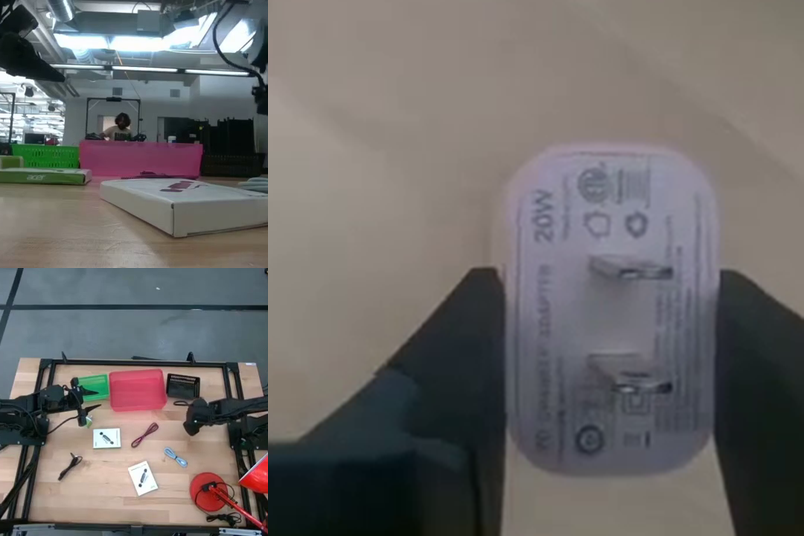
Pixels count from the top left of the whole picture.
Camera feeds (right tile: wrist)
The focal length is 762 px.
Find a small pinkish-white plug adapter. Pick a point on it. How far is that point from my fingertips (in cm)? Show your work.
Where the fingertips would meet: pixel (603, 324), depth ≈ 10.9 cm
Small pinkish-white plug adapter: pixel (609, 303), depth ≈ 9.7 cm
Forward = object depth − fingertip depth = 9.7 − 10.9 = -1.2 cm
Right of the fingertips ≈ 0.0 cm
Down from the fingertips ≈ -0.5 cm
Straight-line distance = √(forward² + right² + down²) = √((-1.2)² + 0.0² + (-0.5)²) = 1.3 cm
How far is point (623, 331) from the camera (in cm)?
9.7
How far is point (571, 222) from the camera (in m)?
0.099
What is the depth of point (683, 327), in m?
0.095
